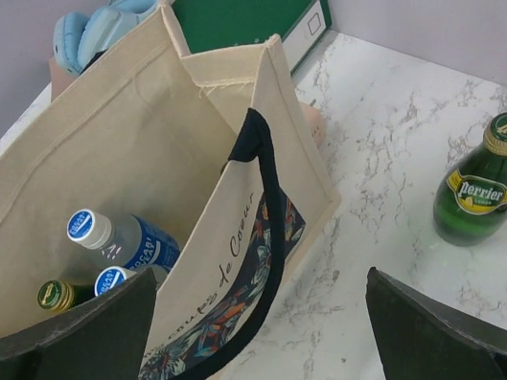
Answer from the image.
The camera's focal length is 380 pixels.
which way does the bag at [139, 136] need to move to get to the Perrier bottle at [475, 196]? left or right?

right

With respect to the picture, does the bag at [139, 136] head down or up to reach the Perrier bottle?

down

